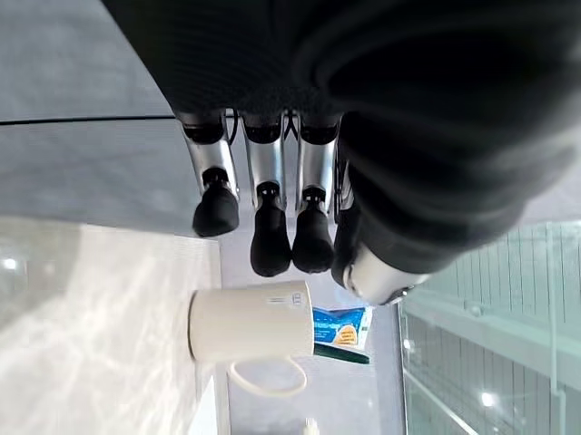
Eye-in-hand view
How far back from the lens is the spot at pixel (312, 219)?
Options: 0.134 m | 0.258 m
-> 0.134 m
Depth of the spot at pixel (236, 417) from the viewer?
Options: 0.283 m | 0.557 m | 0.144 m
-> 0.557 m
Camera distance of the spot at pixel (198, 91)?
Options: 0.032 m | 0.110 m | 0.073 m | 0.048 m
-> 0.073 m
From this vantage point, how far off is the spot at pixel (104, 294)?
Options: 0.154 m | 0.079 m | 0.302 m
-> 0.154 m
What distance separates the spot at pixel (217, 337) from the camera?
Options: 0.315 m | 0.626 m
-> 0.315 m
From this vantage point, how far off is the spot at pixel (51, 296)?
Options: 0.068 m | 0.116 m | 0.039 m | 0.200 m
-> 0.116 m
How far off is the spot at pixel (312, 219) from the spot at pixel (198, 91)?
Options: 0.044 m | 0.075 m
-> 0.075 m
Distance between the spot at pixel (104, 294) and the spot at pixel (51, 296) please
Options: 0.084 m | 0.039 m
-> 0.039 m
